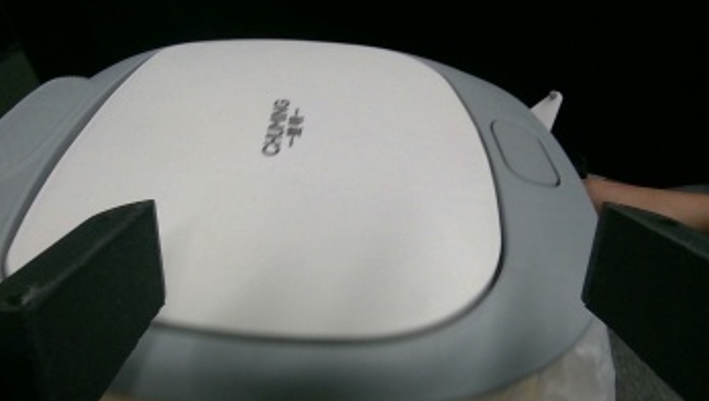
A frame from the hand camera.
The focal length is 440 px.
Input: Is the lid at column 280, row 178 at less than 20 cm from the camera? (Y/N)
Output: Y
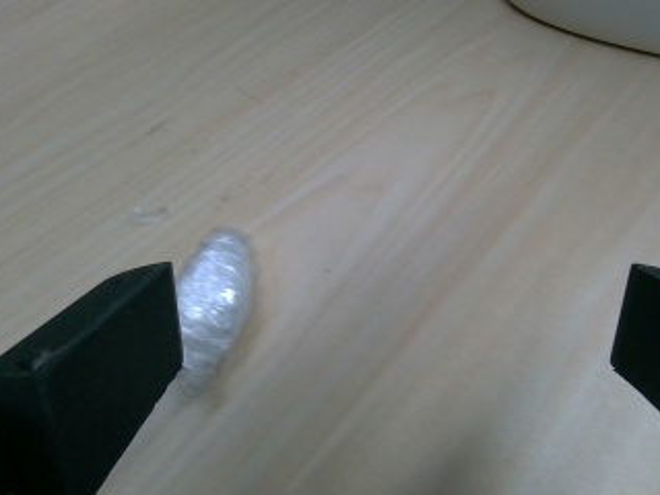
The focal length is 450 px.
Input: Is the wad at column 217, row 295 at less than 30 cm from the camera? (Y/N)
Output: Y
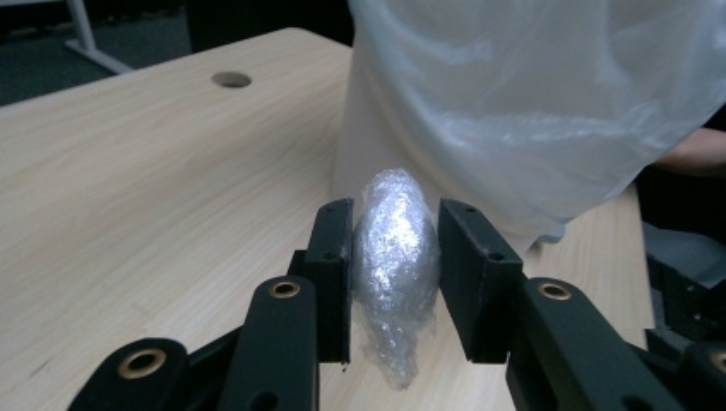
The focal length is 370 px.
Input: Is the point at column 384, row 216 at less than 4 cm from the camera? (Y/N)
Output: N
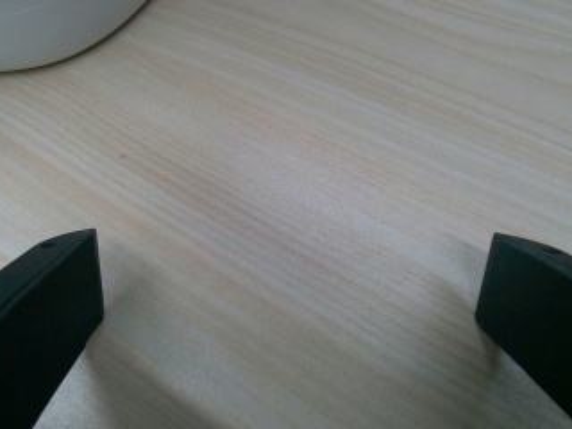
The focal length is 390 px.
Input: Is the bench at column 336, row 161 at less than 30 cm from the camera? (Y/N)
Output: Y
